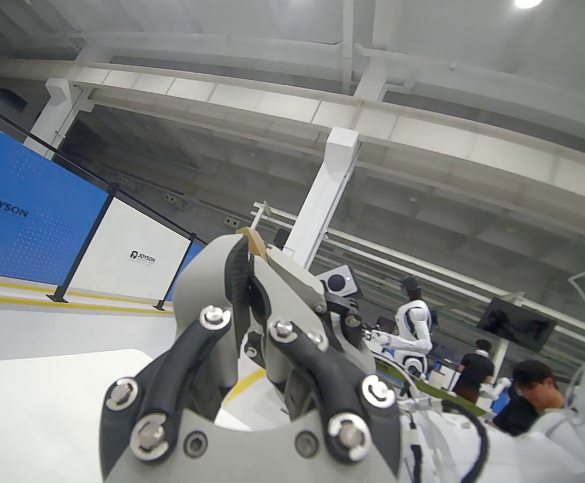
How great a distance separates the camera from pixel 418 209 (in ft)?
27.77

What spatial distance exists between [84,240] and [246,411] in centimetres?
199.2

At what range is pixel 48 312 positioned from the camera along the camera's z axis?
1643mm

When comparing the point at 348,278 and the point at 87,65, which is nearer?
the point at 348,278

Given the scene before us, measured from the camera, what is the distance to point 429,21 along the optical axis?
199.74 inches

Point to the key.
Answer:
(255,243)

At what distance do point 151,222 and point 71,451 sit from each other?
2809mm

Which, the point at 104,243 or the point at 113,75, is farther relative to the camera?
the point at 113,75

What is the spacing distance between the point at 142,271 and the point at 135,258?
22.3 centimetres

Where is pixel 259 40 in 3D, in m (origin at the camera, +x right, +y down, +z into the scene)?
(-0.831, -5.073, 6.711)

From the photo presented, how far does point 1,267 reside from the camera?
4.977 feet

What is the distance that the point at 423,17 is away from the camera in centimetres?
506.1

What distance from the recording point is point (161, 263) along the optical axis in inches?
121.47

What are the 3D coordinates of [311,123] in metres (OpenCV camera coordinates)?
(0.456, -2.952, 6.834)

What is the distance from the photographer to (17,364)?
0.34 metres

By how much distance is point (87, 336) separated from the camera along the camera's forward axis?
5.486 ft

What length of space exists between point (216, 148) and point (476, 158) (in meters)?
7.54
